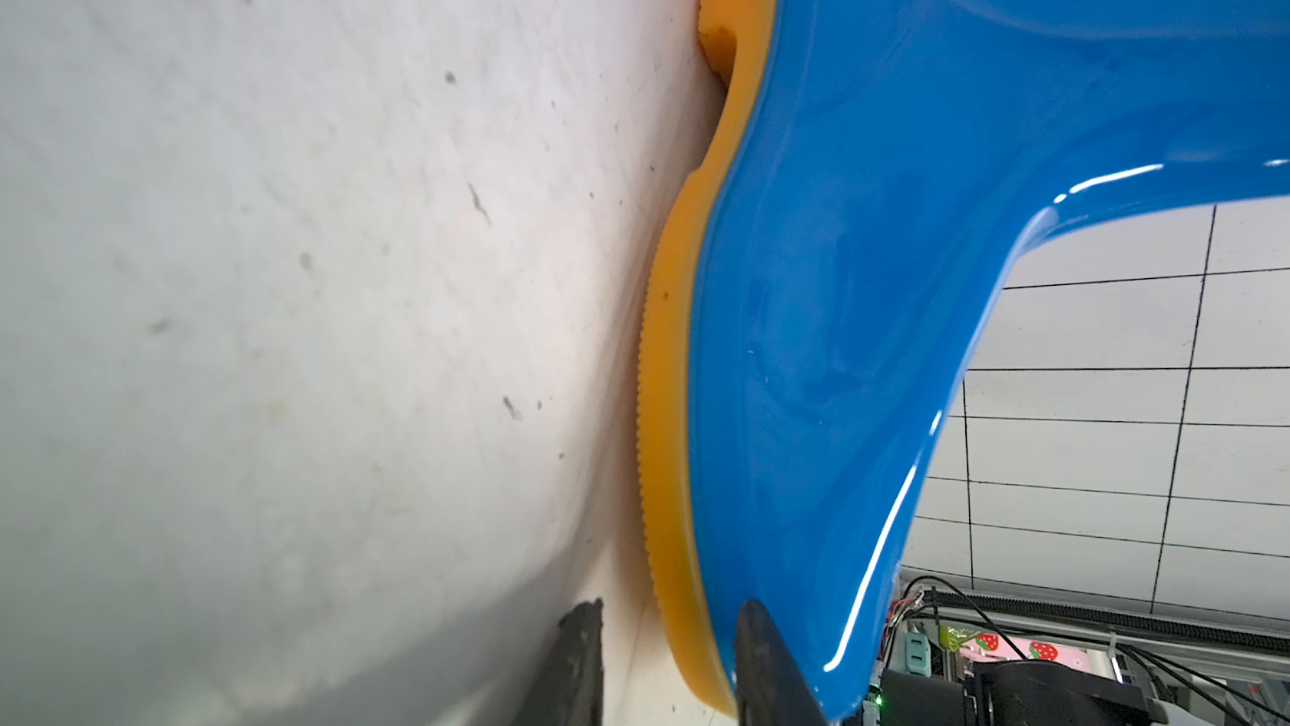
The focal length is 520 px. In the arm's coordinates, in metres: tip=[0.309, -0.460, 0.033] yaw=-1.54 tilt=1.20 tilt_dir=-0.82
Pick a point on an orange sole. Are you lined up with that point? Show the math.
Orange sole: at (671, 427)
Going straight down, the gripper lands at: (649, 621)
Gap right in the image ≈ -0.002 m
Gap up in the image ≈ 0.033 m
Image right, in the arm's axes = (cos(yaw), sin(yaw)) = (cos(-1.54), sin(-1.54)) = (0.031, -1.000)
Image up, in the arm's axes = (-sin(yaw), cos(yaw)) = (1.000, 0.031)
Move = gap right × image right + gap up × image up = -0.002 × (0.031, -1.000) + 0.033 × (1.000, 0.031) = (0.033, 0.003) m
Target = tip + move = (0.309, -0.460) + (0.033, 0.003) = (0.342, -0.457) m
Distance to move = √(0.033² + 0.003²) = 0.033 m
Lined up (within 0.02 m)? 0.033 ≥ 0.02, so no
